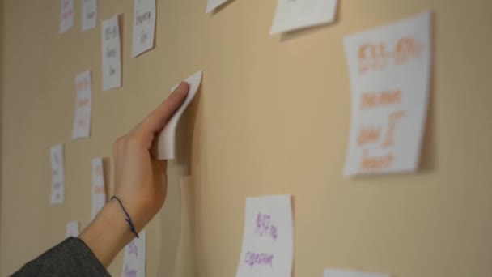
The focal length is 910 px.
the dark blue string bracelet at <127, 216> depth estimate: 960 mm.
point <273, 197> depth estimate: 843 mm.
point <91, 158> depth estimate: 1185 mm.
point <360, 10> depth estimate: 770 mm.
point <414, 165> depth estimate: 721 mm.
